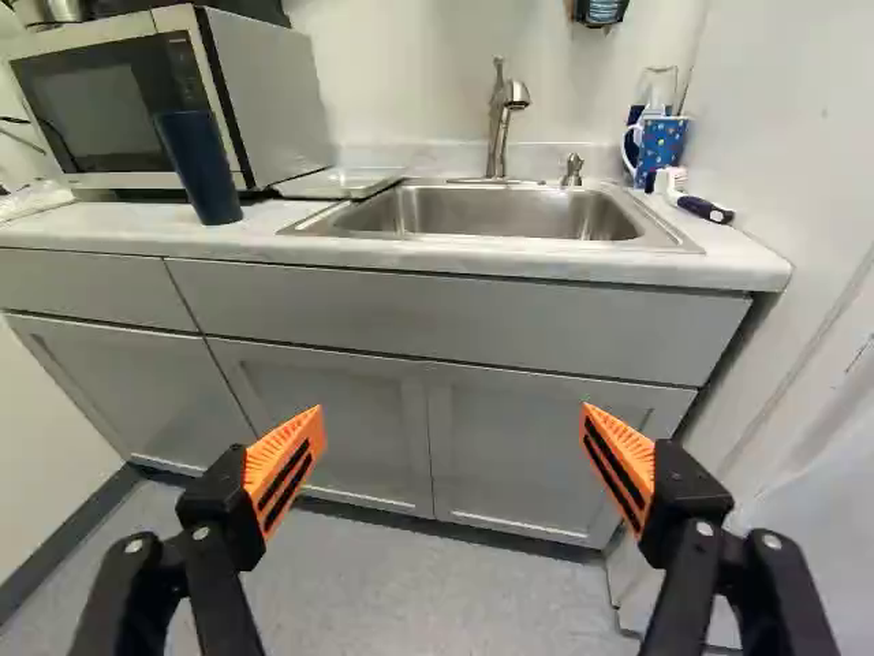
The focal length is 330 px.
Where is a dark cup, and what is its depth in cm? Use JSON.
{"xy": [189, 133], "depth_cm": 48.7}
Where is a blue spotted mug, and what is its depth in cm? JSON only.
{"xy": [660, 135], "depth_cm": 69.6}
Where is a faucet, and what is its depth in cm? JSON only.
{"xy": [511, 96], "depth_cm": 60.9}
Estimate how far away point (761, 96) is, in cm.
47.2
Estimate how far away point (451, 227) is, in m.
0.895
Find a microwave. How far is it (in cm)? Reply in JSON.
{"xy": [92, 81], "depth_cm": 58.4}
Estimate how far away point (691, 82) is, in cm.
70.0
